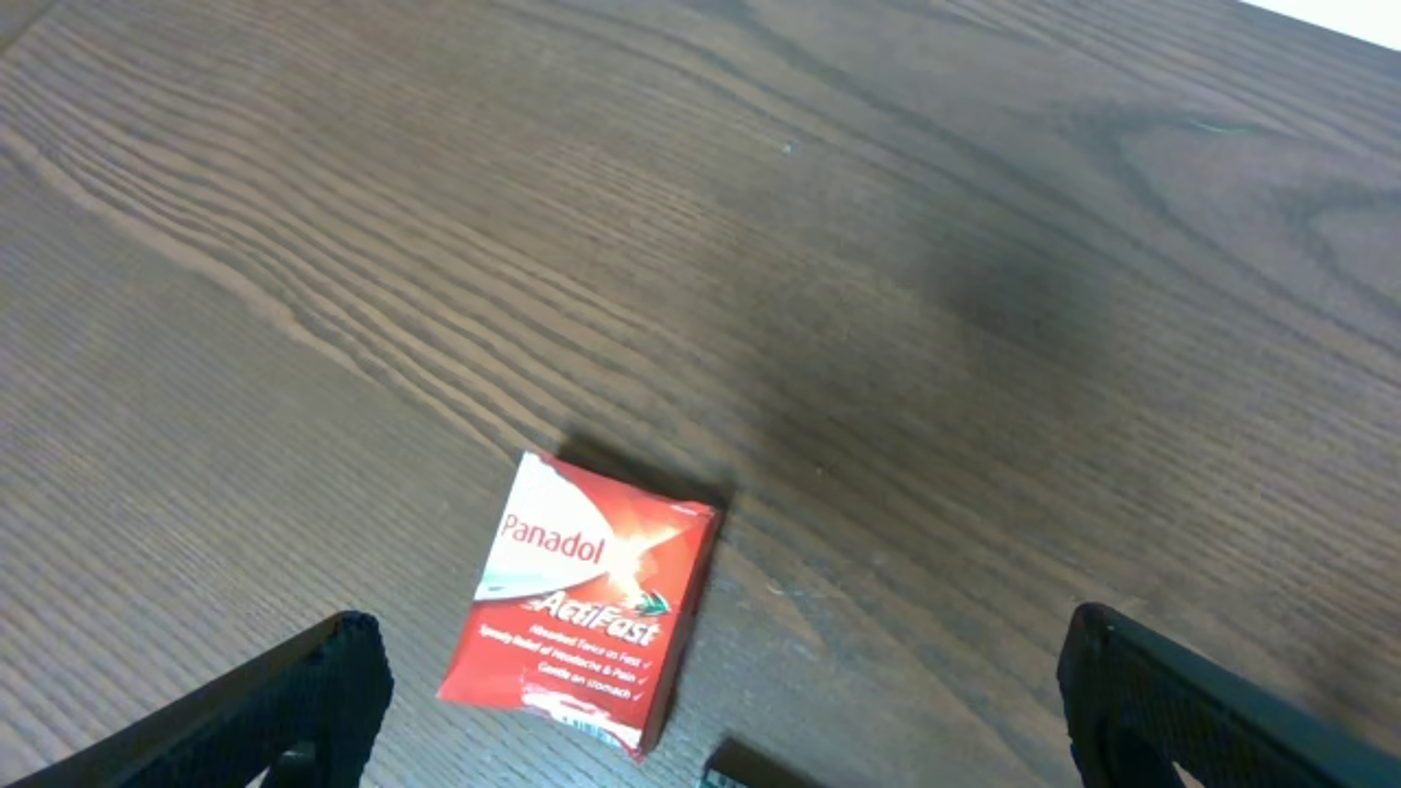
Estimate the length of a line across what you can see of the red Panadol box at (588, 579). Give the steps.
True size: about 7.7 cm
Endpoints: (547, 715), (618, 482)
Apparent size = sqrt((618 - 547)^2 + (715 - 482)^2) = 244 px
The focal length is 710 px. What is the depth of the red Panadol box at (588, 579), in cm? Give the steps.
Depth = focal length * true size / apparent size = 710 * 7.7 / 244 = 22.4 cm
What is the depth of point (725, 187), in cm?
31.9
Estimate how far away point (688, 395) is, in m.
0.29
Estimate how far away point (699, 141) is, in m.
0.33
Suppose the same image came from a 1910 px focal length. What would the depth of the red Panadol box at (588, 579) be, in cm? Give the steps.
Depth = focal length * true size / apparent size = 1910 * 7.7 / 244 = 60.3 cm
